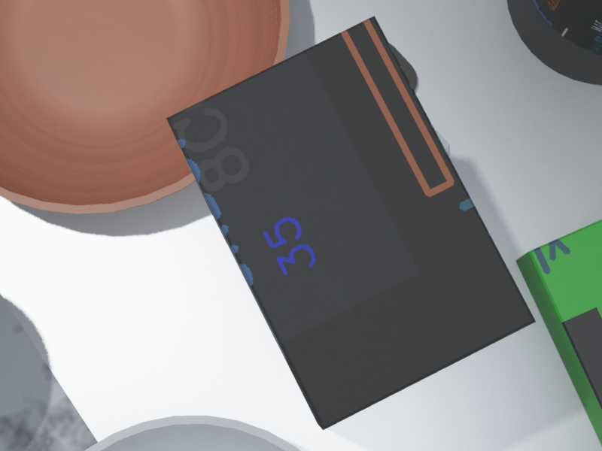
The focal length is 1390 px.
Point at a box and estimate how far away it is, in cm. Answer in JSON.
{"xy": [349, 222], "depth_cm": 36.6}
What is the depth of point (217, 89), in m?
0.525
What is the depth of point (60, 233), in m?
0.527
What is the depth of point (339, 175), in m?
0.368
